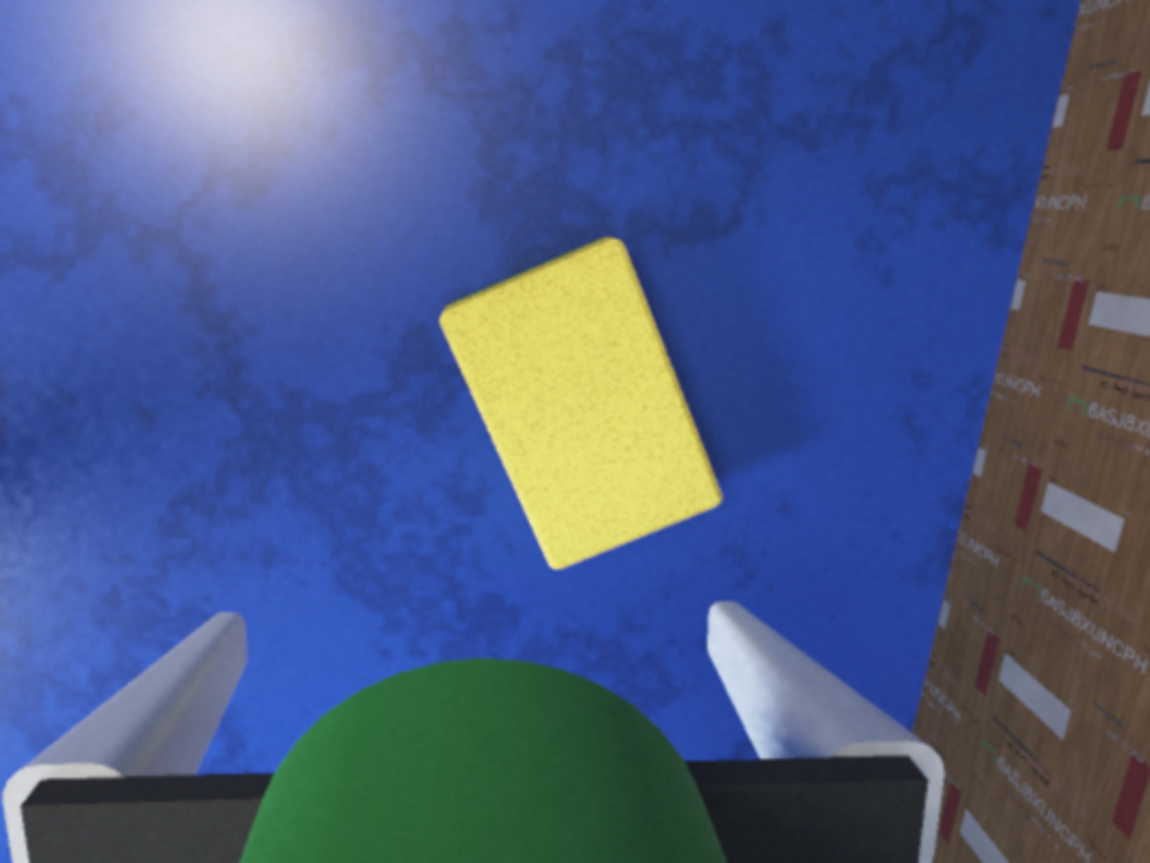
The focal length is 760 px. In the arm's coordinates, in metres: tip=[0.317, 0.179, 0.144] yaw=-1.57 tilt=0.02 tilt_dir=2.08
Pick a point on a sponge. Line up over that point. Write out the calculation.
Sponge: at (582, 402)
Where the gripper would land: (483, 450)
Gap right in the image ≈ 0.033 m
Gap up in the image ≈ 0.025 m
Image right, in the arm's axes = (cos(yaw), sin(yaw)) = (cos(-1.57), sin(-1.57)) = (0.001, -1.000)
Image up, in the arm's axes = (-sin(yaw), cos(yaw)) = (1.000, 0.001)
Move = gap right × image right + gap up × image up = 0.033 × (0.001, -1.000) + 0.025 × (1.000, 0.001) = (0.025, -0.033) m
Target = tip + move = (0.317, 0.179) + (0.025, -0.033) = (0.342, 0.146) m
Length of the move = √(0.025² + (-0.033)²) = 0.041 m
Lined up already (within 0.02 m)? 0.041 ≥ 0.02, so no
